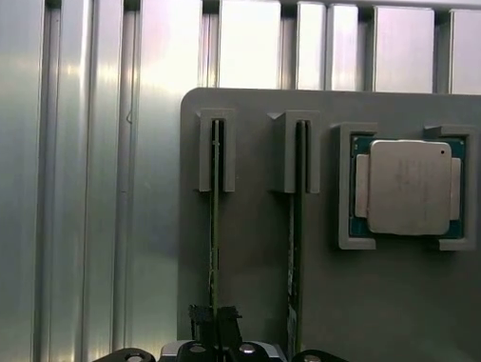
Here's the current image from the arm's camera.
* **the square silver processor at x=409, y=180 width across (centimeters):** 3.8
